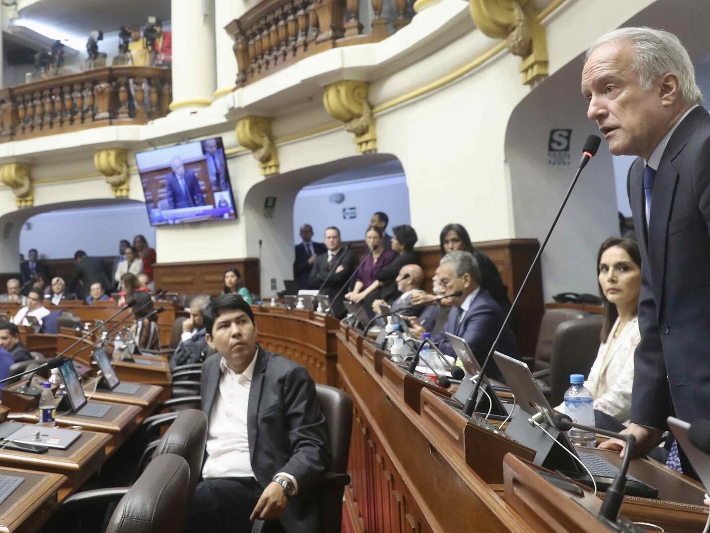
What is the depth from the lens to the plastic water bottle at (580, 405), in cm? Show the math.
Opposite edges: (573, 374), (583, 446)
Actual size parallel to the image plane ≈ 18.8 cm
Size in the image = sqrt((583 - 573)^2 + (446 - 374)^2) = 73 px
Focal length ≈ 790 px
Distance = focal length * actual size / size in the image = 790 * 18.8 / 73 = 203.5 cm
